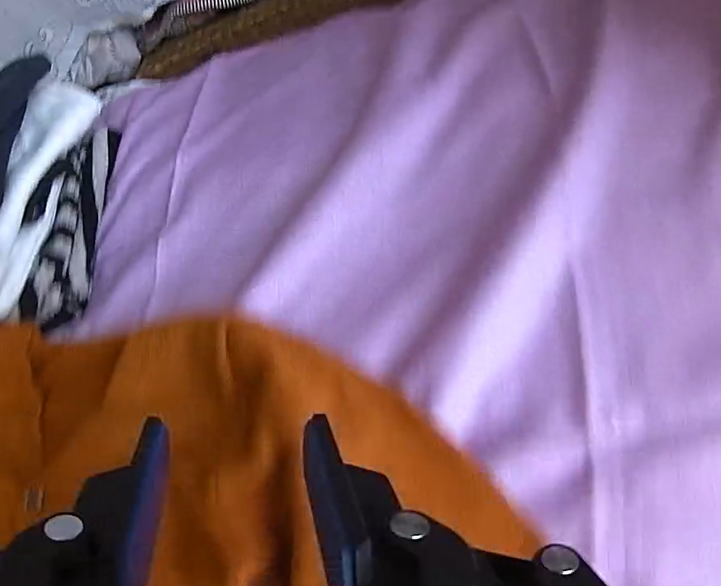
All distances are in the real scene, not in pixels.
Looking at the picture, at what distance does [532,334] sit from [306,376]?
9.7 cm

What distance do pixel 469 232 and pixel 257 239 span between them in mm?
115

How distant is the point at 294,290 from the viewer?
252mm

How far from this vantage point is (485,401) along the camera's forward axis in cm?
20.0

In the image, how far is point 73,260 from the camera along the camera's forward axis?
31.7cm

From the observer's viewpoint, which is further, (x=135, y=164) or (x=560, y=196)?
(x=135, y=164)

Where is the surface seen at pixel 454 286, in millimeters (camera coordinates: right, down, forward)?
(42, -3, 225)

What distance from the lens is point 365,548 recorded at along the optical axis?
78mm

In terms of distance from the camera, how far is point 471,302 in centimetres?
22.0

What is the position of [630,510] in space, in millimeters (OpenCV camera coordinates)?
(106, 77, 159)

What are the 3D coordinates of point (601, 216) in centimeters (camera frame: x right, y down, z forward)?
(11.5, -3.5, 21.8)

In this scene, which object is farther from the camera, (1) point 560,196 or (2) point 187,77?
(2) point 187,77

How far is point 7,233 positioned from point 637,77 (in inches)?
15.73

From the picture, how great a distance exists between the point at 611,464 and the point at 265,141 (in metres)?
0.26

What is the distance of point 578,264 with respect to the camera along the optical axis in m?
0.21

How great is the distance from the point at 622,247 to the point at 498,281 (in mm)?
62

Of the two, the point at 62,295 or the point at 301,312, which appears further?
the point at 62,295

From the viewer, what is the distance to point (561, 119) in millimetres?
239

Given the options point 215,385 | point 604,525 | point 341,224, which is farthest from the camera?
point 341,224

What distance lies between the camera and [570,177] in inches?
8.99

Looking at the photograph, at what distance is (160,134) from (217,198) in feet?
0.34

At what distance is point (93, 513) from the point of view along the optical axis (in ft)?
0.25

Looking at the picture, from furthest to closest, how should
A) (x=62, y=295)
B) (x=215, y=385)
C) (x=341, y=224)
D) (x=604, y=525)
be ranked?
(x=62, y=295) → (x=341, y=224) → (x=215, y=385) → (x=604, y=525)
